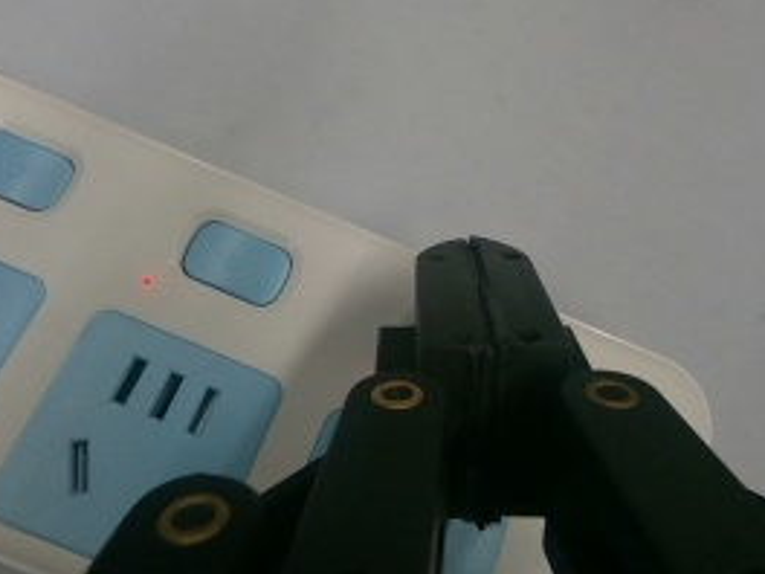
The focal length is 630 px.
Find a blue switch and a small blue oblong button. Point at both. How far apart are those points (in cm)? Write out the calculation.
Blue switch: pixel (13, 169), depth ≈ 11.1 cm
Small blue oblong button: pixel (236, 262), depth ≈ 11.2 cm
Offset in the image plane ≈ 4.3 cm
Depth offset = 11.2 − 11.1 = 0.1 cm
Total distance = √(offset in the image plane² + depth offset²) = √(4.3² + 0.1²) = 4.3 cm
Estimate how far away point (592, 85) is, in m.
0.17
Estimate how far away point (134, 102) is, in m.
0.15
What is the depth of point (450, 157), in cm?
15.9
